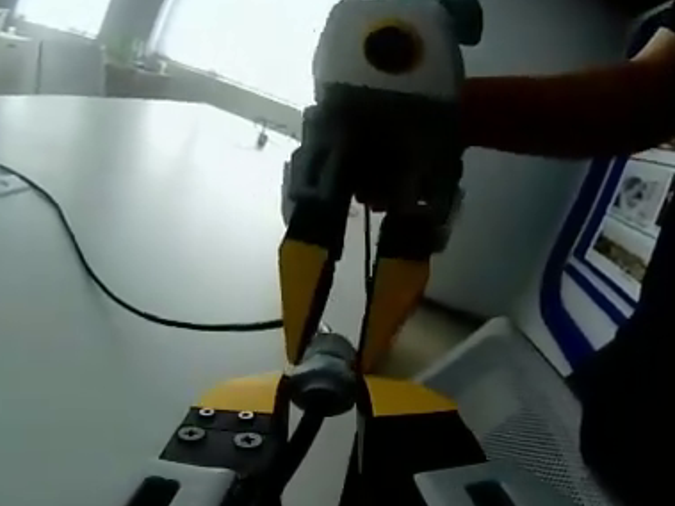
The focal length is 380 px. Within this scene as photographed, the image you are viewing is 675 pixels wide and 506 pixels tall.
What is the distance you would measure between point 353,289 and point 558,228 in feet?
6.996

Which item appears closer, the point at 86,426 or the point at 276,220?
the point at 86,426

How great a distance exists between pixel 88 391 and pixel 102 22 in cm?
368.1

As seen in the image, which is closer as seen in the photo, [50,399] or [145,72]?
[50,399]

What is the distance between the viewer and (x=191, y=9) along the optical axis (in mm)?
2393

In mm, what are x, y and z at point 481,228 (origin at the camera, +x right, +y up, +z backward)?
(951, 141, -2358)

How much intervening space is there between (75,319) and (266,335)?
217 mm

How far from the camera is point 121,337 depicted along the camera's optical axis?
1.055ft

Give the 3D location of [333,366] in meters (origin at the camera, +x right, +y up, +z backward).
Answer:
(-0.001, -0.036, -0.117)

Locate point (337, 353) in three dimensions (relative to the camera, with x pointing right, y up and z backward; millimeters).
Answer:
(0, -35, -127)

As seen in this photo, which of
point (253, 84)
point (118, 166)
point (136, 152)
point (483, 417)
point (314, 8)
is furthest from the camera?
point (253, 84)

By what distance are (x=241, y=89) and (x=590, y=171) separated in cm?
239.5

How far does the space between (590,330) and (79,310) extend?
6.368 ft

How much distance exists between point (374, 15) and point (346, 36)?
0.055 ft

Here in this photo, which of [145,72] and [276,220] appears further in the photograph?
[145,72]

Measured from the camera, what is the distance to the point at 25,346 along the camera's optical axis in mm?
242

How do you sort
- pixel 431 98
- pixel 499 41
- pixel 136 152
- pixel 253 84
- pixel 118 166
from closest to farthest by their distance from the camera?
pixel 431 98
pixel 118 166
pixel 136 152
pixel 499 41
pixel 253 84

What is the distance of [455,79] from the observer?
15.8 cm

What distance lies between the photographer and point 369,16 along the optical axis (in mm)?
142

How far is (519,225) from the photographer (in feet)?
7.454

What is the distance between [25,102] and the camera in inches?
29.87

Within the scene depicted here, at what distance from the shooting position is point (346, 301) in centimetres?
58.5

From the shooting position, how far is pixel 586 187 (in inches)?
72.91
